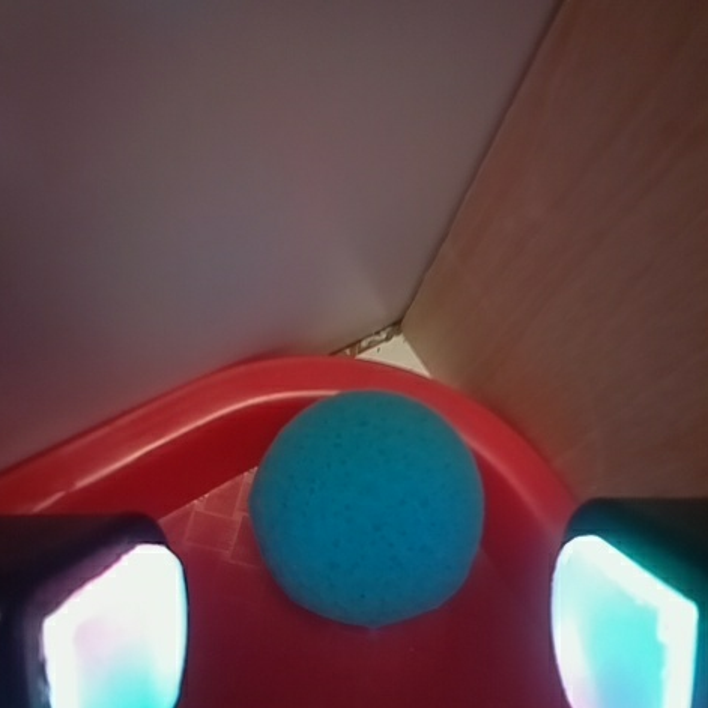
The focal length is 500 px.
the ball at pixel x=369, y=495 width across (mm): 41
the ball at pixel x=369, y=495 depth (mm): 81
